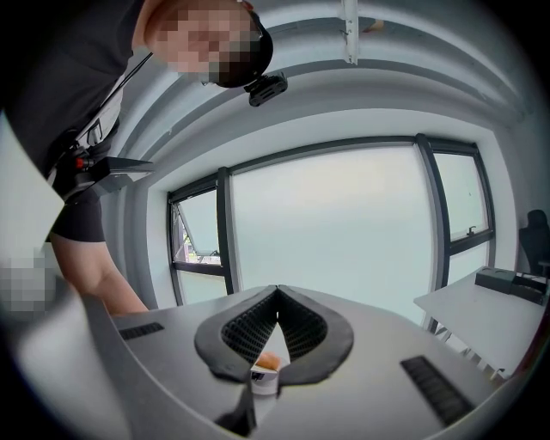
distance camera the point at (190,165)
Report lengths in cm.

86.8cm

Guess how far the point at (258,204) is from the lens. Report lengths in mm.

995mm

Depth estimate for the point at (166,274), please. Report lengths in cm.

111.2cm

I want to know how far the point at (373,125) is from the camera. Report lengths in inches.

23.4in

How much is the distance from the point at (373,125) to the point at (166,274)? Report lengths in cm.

223.9cm

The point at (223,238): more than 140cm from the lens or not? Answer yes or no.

no

